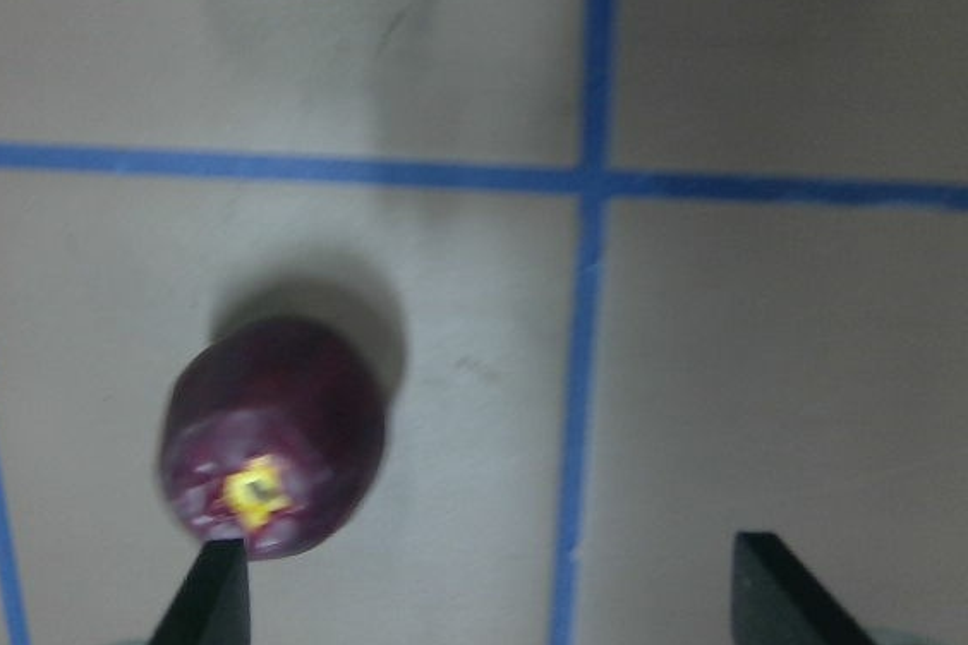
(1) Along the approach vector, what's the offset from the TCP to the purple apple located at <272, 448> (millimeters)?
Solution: Approx. 88 mm.
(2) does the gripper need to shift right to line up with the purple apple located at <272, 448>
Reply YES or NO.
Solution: NO
